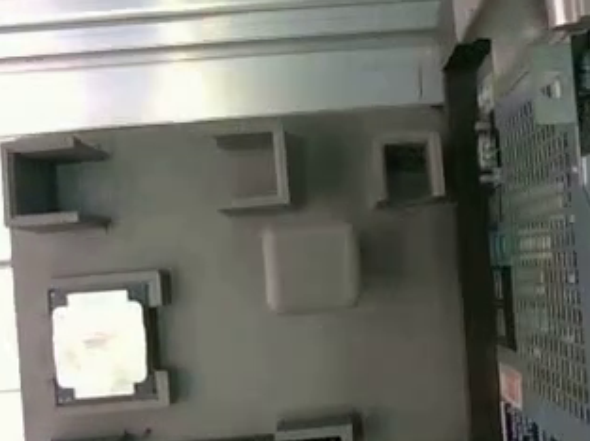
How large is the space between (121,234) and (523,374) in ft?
0.650

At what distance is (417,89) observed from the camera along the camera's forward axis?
1.218ft

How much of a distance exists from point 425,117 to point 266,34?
8.9cm

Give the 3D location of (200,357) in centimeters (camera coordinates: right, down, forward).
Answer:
(-4.5, 6.6, 36.3)

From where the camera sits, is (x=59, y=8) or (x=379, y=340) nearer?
(x=379, y=340)

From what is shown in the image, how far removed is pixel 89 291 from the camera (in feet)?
1.169

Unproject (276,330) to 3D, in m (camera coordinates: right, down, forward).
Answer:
(-0.009, 0.053, 0.362)

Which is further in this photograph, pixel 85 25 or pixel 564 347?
pixel 85 25

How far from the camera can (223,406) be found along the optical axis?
362mm

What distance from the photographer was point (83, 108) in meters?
0.379

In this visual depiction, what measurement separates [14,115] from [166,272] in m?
0.110

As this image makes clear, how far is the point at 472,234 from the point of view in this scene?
357 mm

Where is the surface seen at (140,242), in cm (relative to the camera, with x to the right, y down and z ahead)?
(-7.4, 1.1, 36.8)

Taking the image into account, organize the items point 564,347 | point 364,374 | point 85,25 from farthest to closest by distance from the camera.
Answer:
point 85,25 → point 364,374 → point 564,347

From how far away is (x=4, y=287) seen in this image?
1.234 ft

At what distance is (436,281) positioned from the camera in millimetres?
360

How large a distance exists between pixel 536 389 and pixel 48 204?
236 mm

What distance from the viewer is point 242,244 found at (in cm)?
36.5

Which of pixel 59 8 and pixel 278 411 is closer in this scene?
pixel 278 411

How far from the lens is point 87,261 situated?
1.209ft

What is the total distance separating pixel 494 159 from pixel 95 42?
20.5cm

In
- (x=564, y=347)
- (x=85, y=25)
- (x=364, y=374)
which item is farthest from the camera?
(x=85, y=25)

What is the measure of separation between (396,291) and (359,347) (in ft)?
0.108
